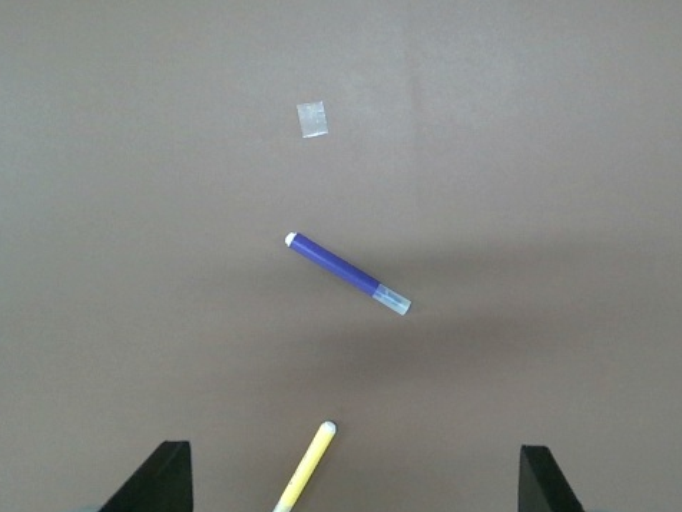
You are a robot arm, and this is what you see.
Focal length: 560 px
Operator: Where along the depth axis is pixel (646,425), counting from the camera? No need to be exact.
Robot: Pixel (646,425) sits about 0.53 meters away.
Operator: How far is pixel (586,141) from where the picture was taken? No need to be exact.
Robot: Maybe 0.48 meters.
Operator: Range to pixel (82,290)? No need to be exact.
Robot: I'd say 0.57 meters.
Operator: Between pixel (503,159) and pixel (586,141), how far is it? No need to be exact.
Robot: It's about 0.08 meters.
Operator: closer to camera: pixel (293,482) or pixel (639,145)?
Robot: Pixel (639,145) is closer.
